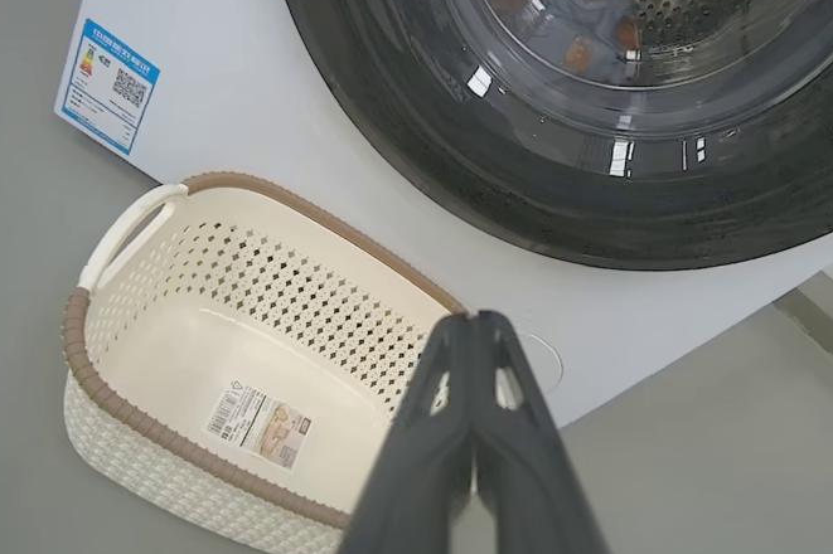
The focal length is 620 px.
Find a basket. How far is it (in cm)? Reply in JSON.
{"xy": [247, 319], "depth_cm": 54.7}
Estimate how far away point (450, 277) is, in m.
0.560
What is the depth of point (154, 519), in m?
0.412
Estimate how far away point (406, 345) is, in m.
0.539
